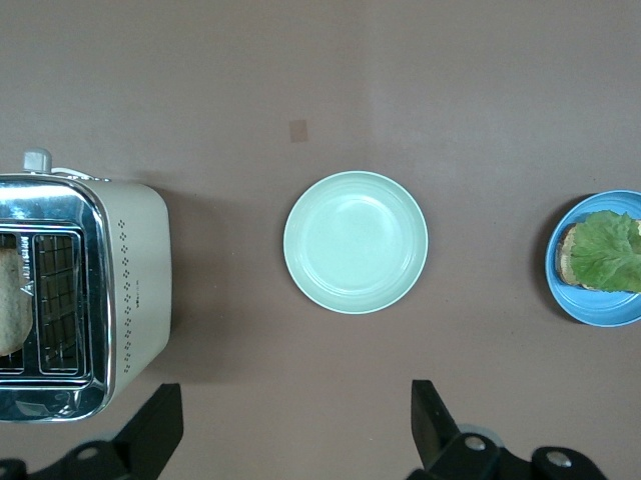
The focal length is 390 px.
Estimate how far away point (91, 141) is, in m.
0.534
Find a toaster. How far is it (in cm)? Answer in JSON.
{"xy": [135, 270], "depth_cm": 42.7}
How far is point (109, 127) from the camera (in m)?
0.533
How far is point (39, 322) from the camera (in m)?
0.383
